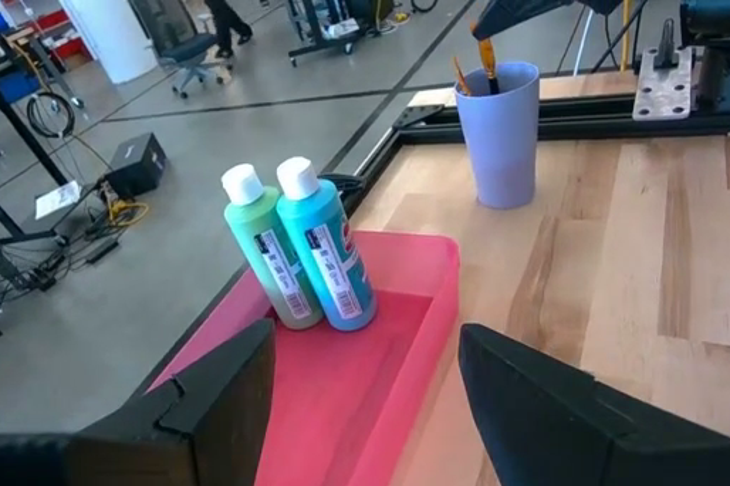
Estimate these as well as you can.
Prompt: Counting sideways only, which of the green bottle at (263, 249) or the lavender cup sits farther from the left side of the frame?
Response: the lavender cup

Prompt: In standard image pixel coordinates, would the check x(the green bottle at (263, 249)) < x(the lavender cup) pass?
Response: yes

